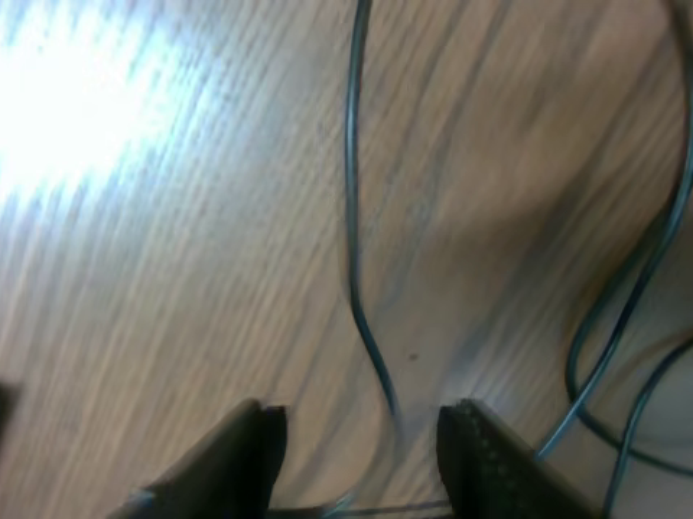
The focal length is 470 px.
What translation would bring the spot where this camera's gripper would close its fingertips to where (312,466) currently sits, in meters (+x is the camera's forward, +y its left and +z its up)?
(0.155, 0.020, -0.077)

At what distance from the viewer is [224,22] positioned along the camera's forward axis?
0.596ft

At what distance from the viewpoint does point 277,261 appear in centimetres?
21.3

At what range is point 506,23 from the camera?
187 mm

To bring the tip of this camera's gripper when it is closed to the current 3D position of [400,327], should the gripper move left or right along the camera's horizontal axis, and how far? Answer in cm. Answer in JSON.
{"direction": "right", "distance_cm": 2.4}

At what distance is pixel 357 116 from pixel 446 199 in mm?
54

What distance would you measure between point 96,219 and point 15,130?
0.04 metres

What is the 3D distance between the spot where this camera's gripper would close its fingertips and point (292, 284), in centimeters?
12.7

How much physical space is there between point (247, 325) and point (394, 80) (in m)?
0.13

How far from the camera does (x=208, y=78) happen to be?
0.19 metres

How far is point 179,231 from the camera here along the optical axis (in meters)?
0.21

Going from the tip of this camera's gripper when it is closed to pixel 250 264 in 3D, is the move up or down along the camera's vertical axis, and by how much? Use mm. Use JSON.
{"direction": "up", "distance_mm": 32}

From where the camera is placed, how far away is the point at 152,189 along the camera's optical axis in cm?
20.0

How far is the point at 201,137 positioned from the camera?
195mm

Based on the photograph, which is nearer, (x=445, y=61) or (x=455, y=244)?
(x=445, y=61)

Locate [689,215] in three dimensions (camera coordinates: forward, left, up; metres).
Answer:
(0.218, -0.165, 0.021)

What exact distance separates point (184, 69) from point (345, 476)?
0.21 metres

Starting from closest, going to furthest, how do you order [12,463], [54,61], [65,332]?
1. [54,61]
2. [65,332]
3. [12,463]

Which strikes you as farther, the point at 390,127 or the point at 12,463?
the point at 12,463

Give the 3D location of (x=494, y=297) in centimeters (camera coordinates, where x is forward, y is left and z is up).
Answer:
(22.5, -7.2, -1.9)

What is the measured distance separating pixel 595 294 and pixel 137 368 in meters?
0.23

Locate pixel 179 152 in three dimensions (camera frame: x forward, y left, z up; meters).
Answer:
(0.196, 0.069, 0.044)

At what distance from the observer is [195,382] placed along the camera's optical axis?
0.23m

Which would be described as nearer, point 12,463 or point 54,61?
point 54,61

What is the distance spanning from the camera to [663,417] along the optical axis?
0.836ft

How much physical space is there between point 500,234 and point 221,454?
0.576 feet

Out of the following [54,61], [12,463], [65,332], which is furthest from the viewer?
[12,463]
